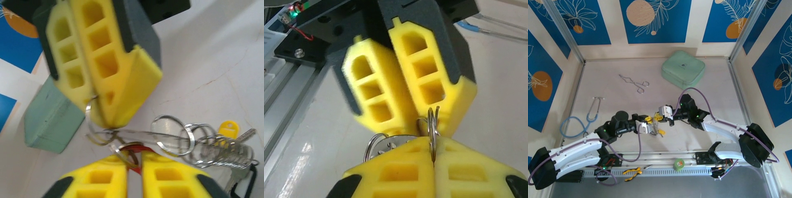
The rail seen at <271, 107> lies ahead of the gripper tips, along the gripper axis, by 15.4 cm.
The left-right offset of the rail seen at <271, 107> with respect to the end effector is 19.3 cm left.
